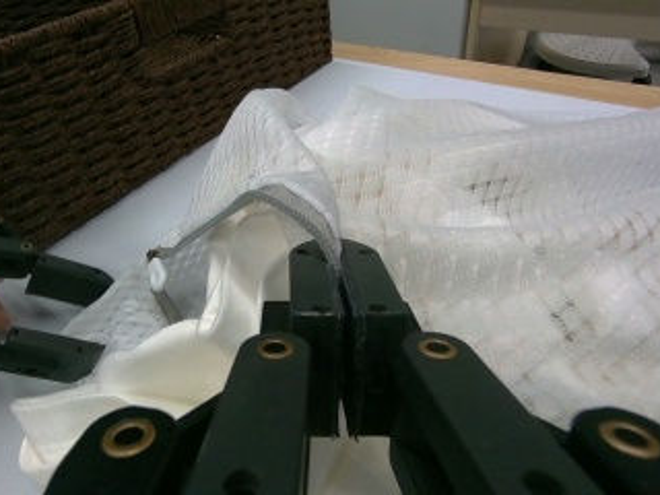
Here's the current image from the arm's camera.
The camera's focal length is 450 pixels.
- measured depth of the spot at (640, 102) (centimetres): 37.5
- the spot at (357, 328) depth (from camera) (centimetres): 7.9
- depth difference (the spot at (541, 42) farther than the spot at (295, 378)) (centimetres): 161.7
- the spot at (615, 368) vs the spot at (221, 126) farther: spot at (221, 126)
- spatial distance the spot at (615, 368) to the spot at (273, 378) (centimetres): 17.2
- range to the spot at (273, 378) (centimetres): 6.3
